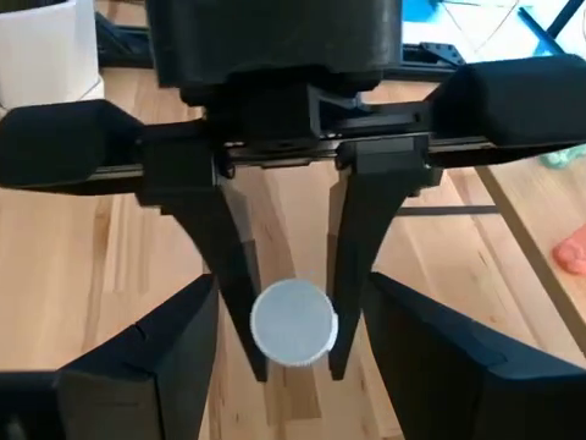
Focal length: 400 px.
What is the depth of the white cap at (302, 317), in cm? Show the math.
Real size ≈ 2.5 cm
Edge pixels: (255, 341), (330, 304)
Size in the image = √((330 - 255)² + (341 - 304)²) = 84 px
Distance = focal length × real size / size in the image = 400 × 2.5 / 84 = 11.9 cm
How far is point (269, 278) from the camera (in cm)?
37.3
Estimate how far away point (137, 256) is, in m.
0.367
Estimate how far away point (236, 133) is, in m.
0.127
